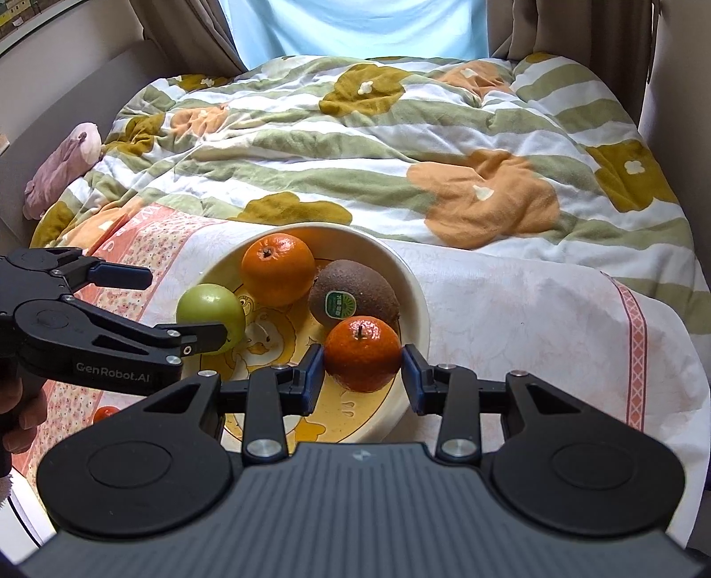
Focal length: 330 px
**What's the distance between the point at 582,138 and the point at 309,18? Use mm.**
~1184 mm

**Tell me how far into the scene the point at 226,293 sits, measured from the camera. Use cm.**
The depth is 23 cm.

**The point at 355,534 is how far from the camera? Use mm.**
Its depth is about 37 mm.

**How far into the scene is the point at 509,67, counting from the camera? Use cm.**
The point at 509,67 sits about 84 cm away.

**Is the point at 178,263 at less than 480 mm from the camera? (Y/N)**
Y.

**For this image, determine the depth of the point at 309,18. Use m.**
Approximately 1.11 m.

